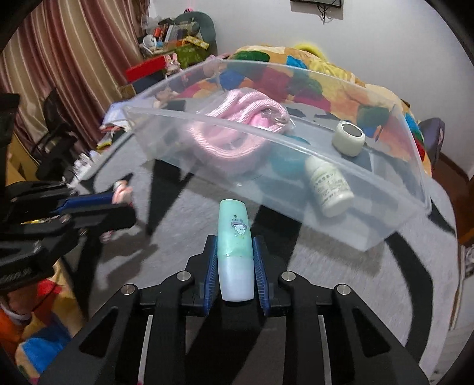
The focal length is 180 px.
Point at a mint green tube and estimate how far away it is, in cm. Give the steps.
Position in the image: (234, 238)
Endpoints: (217, 251), (252, 249)
Size in pixels = √((252 - 217)² + (251 - 249)²) = 35 px
Actual size ≈ 2.1 cm
Depth = focal length · actual size / size in pixels = 180 · 2.1 / 35 = 10.8 cm
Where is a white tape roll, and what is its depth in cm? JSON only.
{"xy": [349, 138], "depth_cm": 15.9}
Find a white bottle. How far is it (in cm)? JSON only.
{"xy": [331, 190], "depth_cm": 9.3}
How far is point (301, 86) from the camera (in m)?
0.18
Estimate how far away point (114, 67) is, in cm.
107.1
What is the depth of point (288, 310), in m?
0.06
